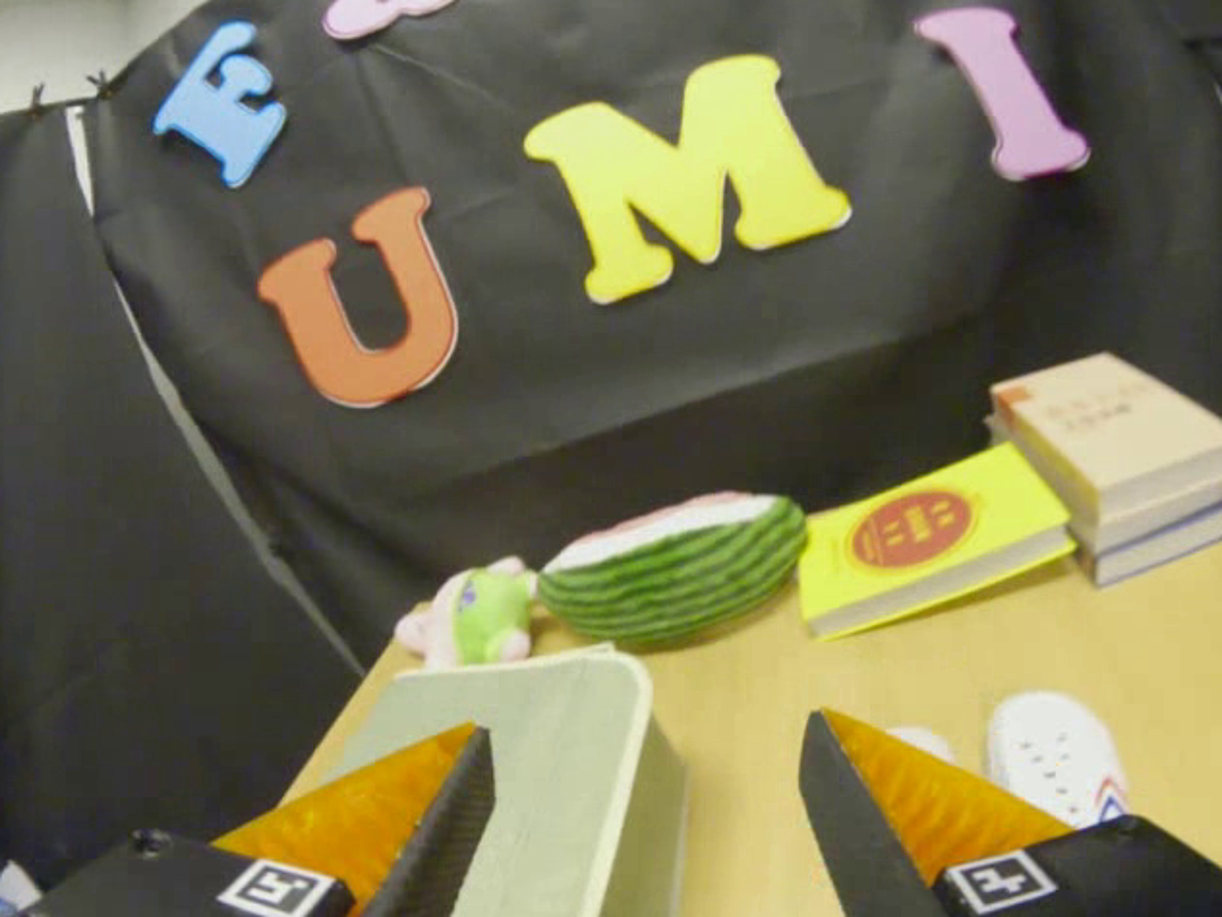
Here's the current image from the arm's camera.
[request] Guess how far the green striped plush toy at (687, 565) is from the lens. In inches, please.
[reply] About 23.3in.
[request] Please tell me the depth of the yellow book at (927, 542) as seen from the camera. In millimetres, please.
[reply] Approximately 564mm.
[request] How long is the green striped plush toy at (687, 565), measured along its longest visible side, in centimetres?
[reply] Around 28.5cm, longest side.
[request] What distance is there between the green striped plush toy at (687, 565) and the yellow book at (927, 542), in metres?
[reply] I get 0.239m.
